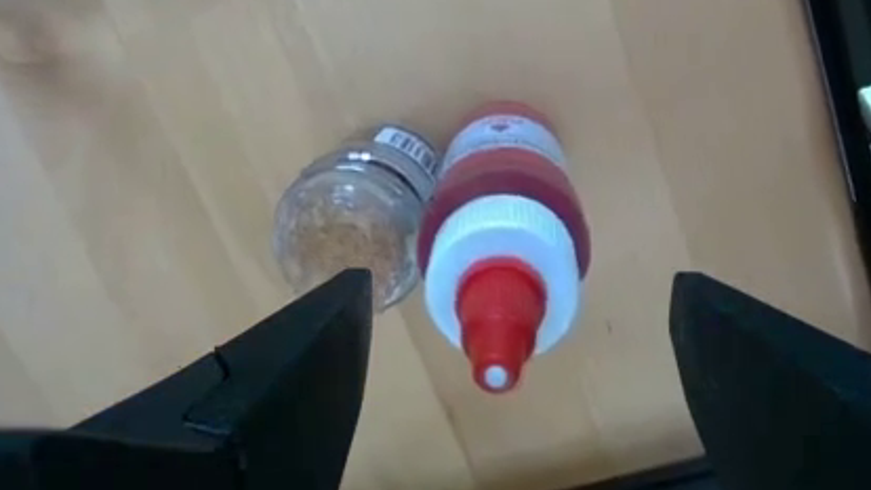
Operator: How far ahead of your fingertips is the small red-capped bottle at (503,236), counting only the way the gripper faces? No need to be exact. Spell it out.
Robot: One centimetre
